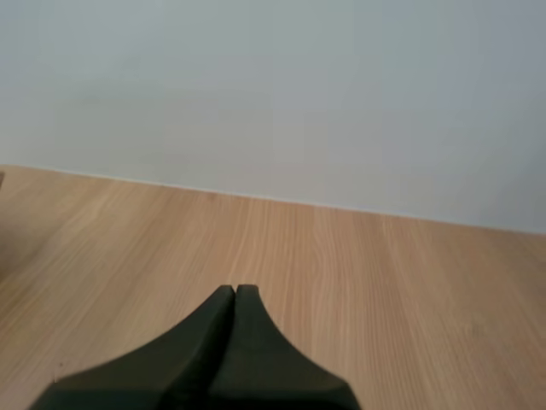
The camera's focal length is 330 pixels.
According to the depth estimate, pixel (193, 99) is 365 millimetres from the camera.
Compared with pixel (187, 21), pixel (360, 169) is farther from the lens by 69 millimetres.
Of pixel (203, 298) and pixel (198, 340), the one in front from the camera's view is pixel (198, 340).
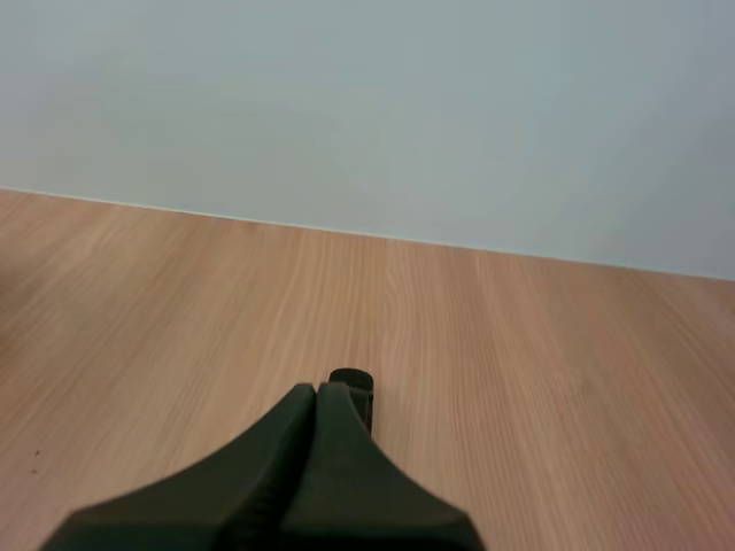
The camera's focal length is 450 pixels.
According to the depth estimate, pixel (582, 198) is 400 millimetres from the camera.
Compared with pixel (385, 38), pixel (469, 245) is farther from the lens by 105 millimetres.
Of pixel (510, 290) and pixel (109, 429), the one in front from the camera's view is pixel (109, 429).
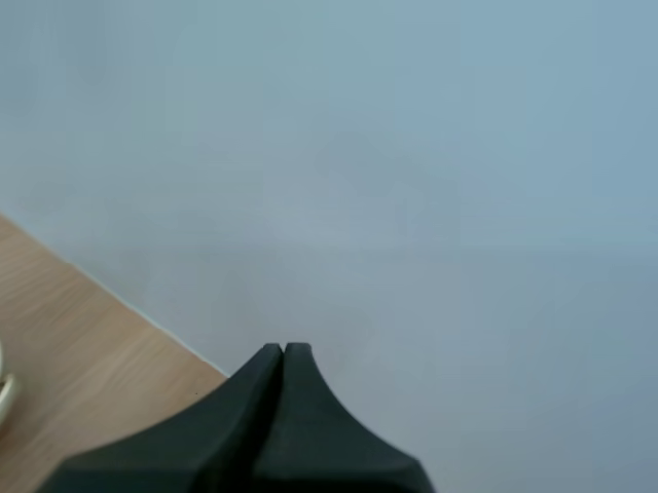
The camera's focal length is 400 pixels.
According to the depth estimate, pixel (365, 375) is 353 millimetres from the camera.
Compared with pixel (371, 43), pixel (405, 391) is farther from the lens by 129 millimetres.
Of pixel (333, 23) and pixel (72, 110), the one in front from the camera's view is pixel (333, 23).
